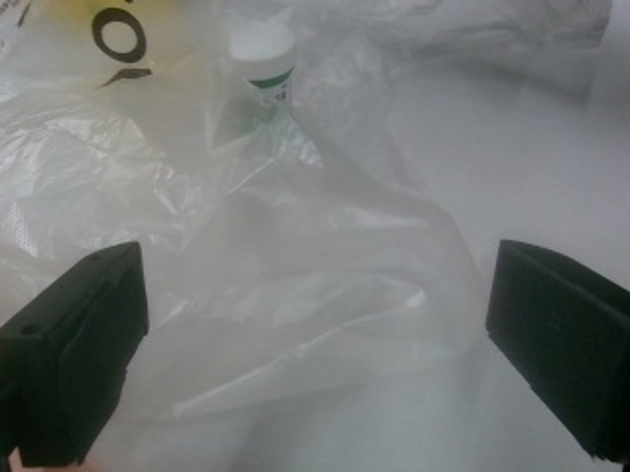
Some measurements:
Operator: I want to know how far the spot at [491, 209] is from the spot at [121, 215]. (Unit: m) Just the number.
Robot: 0.190
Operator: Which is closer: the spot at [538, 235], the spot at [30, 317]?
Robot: spot at [30, 317]
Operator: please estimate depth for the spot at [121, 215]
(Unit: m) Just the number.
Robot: 0.210
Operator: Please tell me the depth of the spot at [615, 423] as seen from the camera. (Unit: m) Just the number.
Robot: 0.072
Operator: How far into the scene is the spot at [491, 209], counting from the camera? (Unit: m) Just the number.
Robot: 0.229
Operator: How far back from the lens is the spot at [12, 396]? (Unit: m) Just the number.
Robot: 0.056
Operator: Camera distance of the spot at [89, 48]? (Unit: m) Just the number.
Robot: 0.280
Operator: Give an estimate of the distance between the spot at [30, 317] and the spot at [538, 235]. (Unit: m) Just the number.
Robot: 0.223
